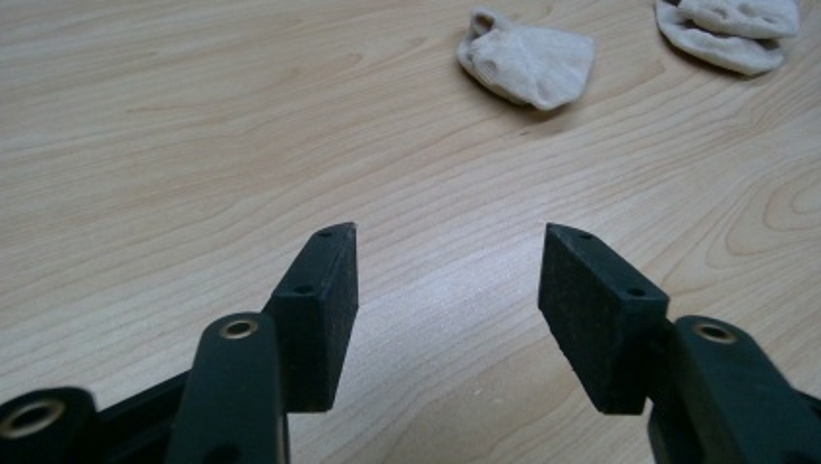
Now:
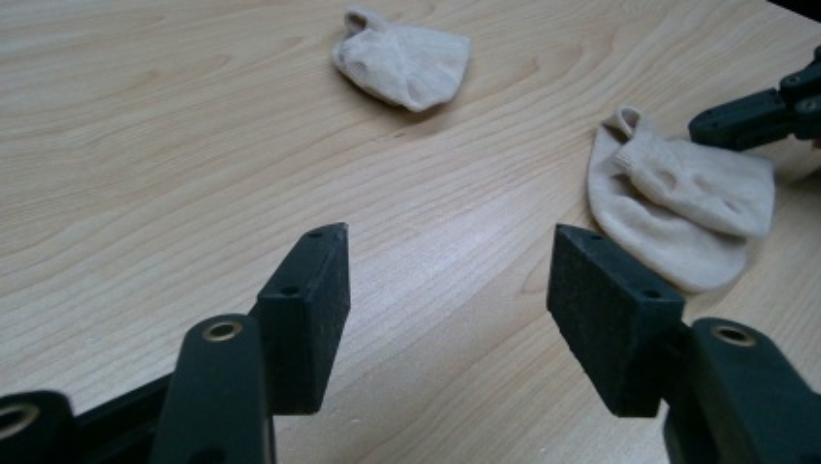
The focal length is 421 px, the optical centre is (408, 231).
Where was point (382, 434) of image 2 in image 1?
[526, 415]
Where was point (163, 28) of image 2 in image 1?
[301, 29]
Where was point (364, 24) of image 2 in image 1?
[491, 24]
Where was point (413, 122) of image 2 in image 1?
[538, 121]
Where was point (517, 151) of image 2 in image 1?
[646, 153]
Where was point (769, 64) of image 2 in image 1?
out of view
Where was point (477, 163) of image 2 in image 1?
[604, 163]
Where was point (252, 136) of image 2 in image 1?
[387, 129]
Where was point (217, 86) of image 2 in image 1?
[352, 82]
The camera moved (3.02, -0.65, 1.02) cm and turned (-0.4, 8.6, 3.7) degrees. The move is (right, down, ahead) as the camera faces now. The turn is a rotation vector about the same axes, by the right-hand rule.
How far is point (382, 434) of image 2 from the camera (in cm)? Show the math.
Same point in image 1: (526, 415)
Lens distortion: small
With the camera's turn undone = (526, 415) rotated by (0.4, -8.6, -3.7) degrees = (471, 400)
Disparity in x = 471 - 382 = 89 px
Pixels from centre = 471 - 408 = 63 px
Depth = (focal length * move right - pixels from centre * move ahead) / disparity = (421 * 3.02 - 63 * 1.02) / 89 = (1271.42 - 64.26) / 89 = 1207.16 / 89 = 13.6 cm
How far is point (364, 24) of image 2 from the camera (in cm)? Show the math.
Same point in image 1: (491, 24)
Lens distortion: small
With the camera's turn undone = (491, 24) rotated by (0.4, -8.6, -3.7) degrees = (414, 21)
Disparity in x = 414 - 364 = 50 px
Pixels from centre = 414 - 408 = 6 px
Depth = (focal length * move right - pixels from centre * move ahead) / disparity = (421 * 3.02 - 6 * 1.02) / 50 = (1271.42 - 6.12) / 50 = 1265.3 / 50 = 25.3 cm
